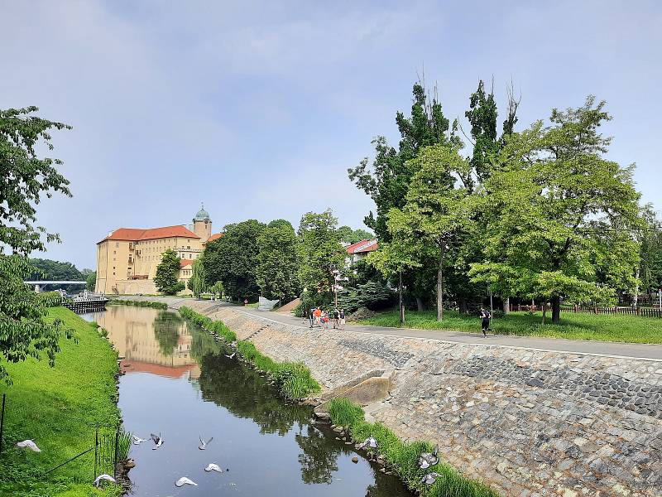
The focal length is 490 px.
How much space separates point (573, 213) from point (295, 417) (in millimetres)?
17353

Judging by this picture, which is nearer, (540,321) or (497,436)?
(497,436)

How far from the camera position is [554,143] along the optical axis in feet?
88.5

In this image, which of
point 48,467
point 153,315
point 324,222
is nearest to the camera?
point 48,467

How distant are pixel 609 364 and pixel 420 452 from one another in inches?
241

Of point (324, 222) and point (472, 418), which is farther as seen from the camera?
point (324, 222)

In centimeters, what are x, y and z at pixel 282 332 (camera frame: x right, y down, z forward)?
(-370, 642, 3716)

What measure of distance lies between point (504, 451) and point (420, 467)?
7.63 feet

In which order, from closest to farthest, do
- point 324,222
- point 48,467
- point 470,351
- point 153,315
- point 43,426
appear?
point 48,467
point 43,426
point 470,351
point 324,222
point 153,315

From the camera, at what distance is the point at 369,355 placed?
24.8m

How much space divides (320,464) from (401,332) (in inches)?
506

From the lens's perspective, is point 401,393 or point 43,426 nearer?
point 43,426

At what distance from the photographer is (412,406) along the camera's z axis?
60.6 ft

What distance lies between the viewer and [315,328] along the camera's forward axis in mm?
34719

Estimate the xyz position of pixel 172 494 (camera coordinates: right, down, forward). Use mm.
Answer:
(-4525, 7029, 13883)

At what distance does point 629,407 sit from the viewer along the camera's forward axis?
12.3 m

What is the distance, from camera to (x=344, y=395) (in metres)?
20.8

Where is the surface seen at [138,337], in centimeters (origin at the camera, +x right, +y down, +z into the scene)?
(-1964, 908, 4962)

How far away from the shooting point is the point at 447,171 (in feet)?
102

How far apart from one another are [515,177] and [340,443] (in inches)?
659

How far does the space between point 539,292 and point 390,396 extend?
9898mm

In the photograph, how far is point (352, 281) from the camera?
139 ft

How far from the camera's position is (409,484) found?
547 inches
